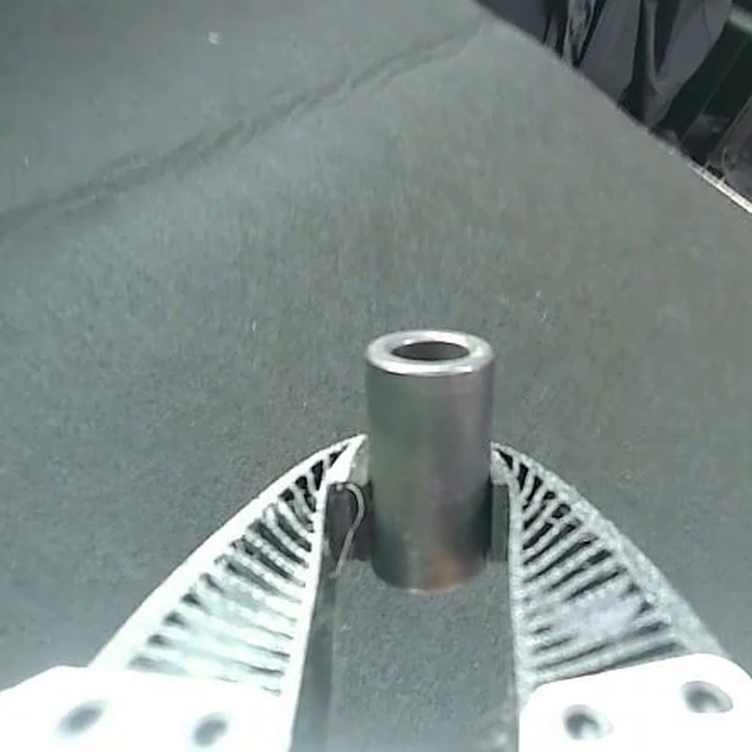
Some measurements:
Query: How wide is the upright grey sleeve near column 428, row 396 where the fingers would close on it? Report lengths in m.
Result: 0.019
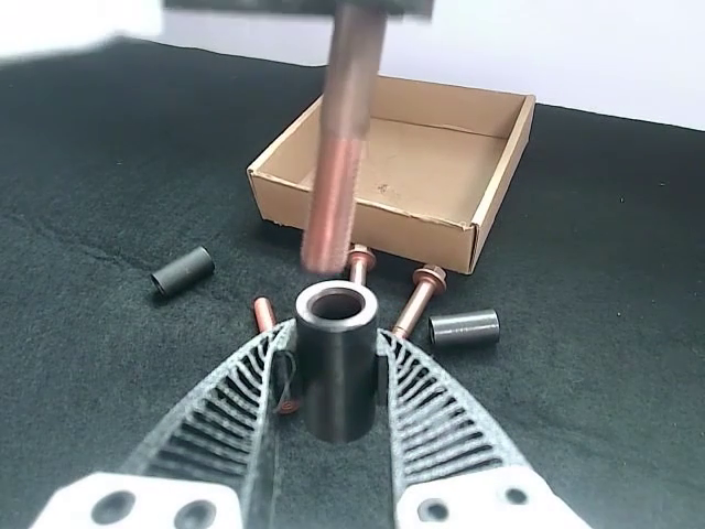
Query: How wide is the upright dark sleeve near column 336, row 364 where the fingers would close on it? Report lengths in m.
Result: 0.020
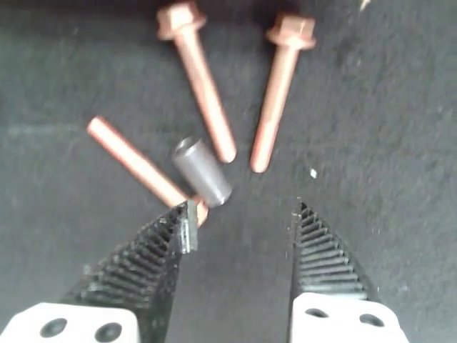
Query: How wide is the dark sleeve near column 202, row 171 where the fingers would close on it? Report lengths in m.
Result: 0.017
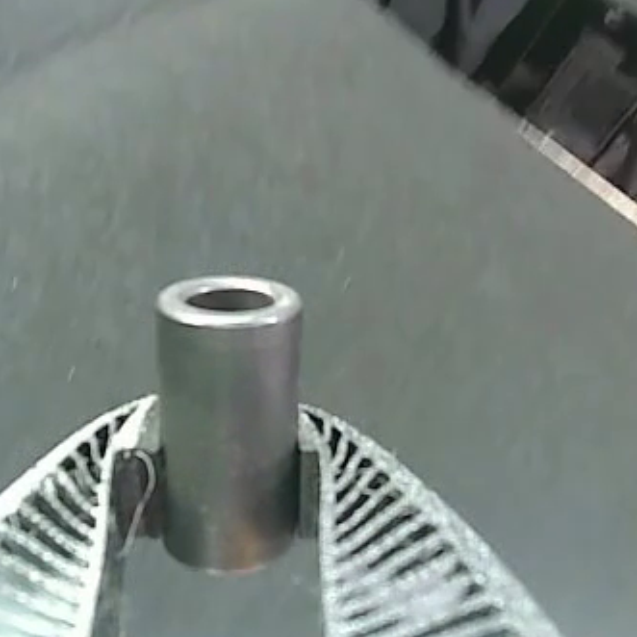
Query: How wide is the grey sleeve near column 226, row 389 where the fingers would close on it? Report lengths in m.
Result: 0.019
